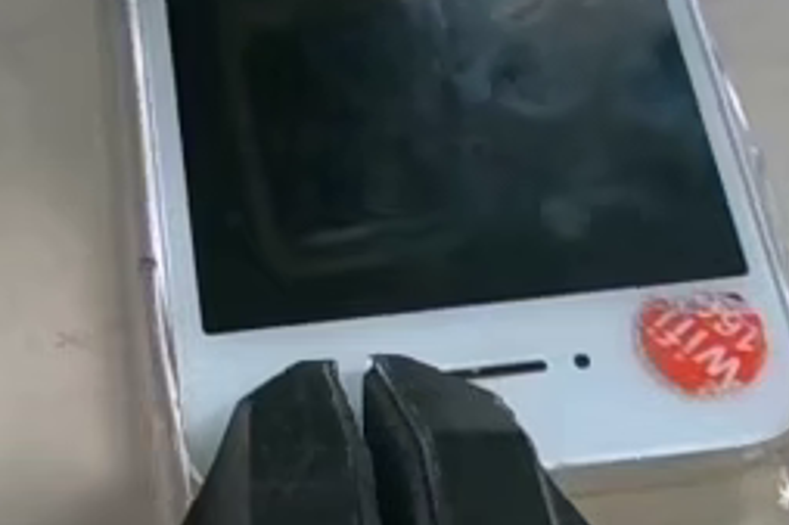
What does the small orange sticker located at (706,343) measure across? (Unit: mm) 11mm
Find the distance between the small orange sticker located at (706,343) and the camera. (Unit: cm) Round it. 10cm
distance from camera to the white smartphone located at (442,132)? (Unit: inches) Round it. 4in
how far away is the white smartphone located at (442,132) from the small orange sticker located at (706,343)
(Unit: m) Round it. 0.03m
